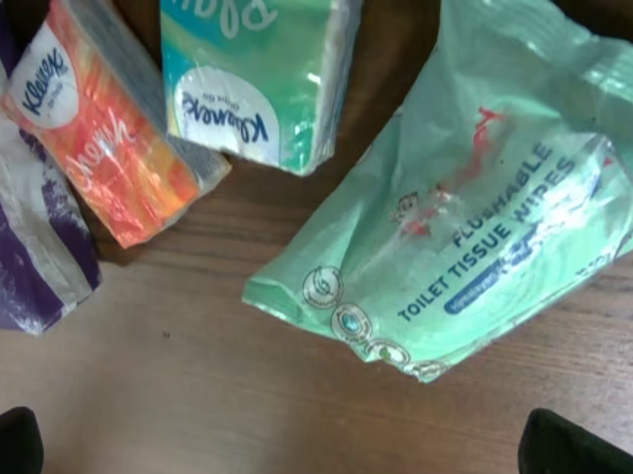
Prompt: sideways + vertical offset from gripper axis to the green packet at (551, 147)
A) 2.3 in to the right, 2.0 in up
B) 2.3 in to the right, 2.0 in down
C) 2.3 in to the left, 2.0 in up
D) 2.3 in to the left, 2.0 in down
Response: A

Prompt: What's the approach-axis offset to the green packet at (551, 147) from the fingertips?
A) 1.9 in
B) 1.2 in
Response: B

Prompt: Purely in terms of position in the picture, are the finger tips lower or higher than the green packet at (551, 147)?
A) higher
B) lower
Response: B

